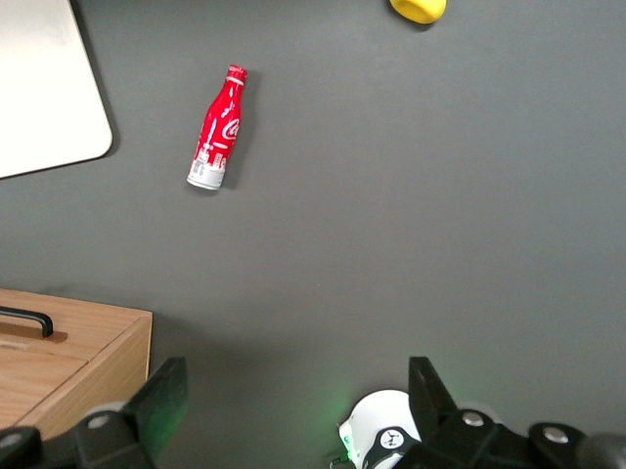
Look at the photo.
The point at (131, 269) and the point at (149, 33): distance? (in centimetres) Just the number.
38.1
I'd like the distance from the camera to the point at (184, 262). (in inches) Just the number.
25.4
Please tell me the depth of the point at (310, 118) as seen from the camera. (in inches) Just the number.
23.7
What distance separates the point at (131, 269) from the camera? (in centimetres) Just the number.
64.7
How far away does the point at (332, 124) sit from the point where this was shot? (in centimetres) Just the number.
60.5
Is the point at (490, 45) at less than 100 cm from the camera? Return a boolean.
True
